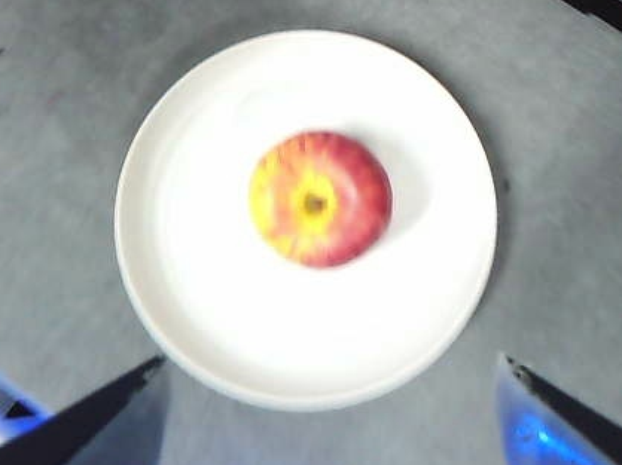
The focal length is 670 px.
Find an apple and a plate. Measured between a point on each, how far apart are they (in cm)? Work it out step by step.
Apple: pixel (322, 195), depth ≈ 31.6 cm
Plate: pixel (281, 335), depth ≈ 36.3 cm
Difference in the image plane ≈ 7.6 cm
Depth difference = 36.3 - 31.6 = 4.7 cm
Distance = √(difference in the image plane² + depth difference²) = √(7.6² + 4.7²) = 8.9 cm
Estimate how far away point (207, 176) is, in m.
0.370
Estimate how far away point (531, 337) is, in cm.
36.5
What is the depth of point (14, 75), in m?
0.391
